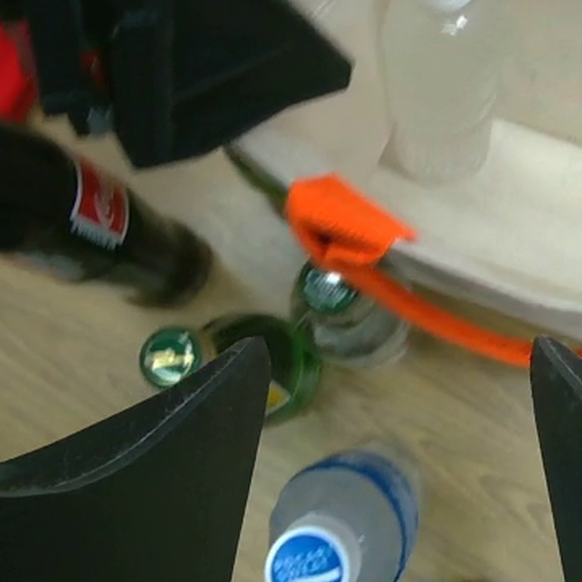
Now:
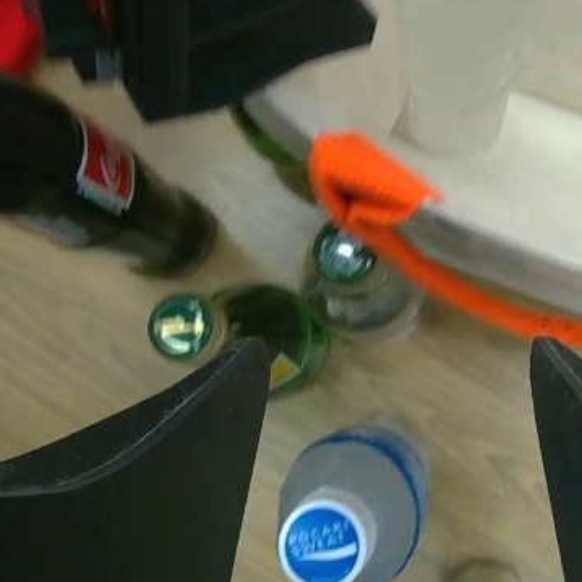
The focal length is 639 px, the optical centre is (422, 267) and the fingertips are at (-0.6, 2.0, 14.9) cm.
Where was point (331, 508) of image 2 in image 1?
[315, 534]
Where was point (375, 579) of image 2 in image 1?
out of view
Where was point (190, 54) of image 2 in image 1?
[174, 108]
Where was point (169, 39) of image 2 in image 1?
[151, 96]
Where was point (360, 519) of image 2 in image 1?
[344, 545]
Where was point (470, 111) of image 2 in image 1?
[455, 140]
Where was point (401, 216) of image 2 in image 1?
[373, 257]
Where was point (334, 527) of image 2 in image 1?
[318, 553]
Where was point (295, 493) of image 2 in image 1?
[283, 519]
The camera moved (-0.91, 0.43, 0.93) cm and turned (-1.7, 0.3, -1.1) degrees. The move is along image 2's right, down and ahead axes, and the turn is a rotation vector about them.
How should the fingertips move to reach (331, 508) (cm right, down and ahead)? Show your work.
In image 1: (315, 534)
Lens distortion: small
Corrected for the turn = (315, 534) rotated by (1.7, -0.3, 1.1) degrees = (308, 510)
Disparity in x = 308 − 331 = -23 px
Pixels from centre = 308 − 422 = -114 px
Depth = (focal length × move right − pixels from centre × move ahead) / disparity = (639 × (-0.91) − (-114) × 0.93) / (-23) = (-581.49 − (-106.02)) / (-23) = -475.47 / (-23) = 20.7 cm
Right of the camera = (x − centre x) × depth / focal length = (331 − 422) × 20.7 / 639 = -2.9 cm
Down from the camera = (y − centre y) × depth / focal length = (508 − 267) × 20.7 / 639 = 7.8 cm
From the fingertips = (right, down, depth) − fingertips = (-2.9, 7.8, 20.7) − (-0.6, 2.0, 14.9) = (-2.3, 5.8, 5.8) cm
Would closing now pinch that exact spot? no
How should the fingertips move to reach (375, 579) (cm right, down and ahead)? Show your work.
In image 1: out of view, so can't triangulate
Estimated depth ≈ 23.4 cm
Right of the camera = (x − centre x) × depth / focal length = (375 − 422) × 23.4 / 639 = -1.7 cm
Down from the camera = (y − centre y) × depth / focal length = (579 − 267) × 23.4 / 639 = 11.4 cm
From the fingertips = (right, down, depth) − fingertips = (-1.7, 11.4, 23.4) − (-0.6, 2.0, 14.9) = (-1.1, 9.4, 8.5) cm
Would closing now pinch that exact spot? no
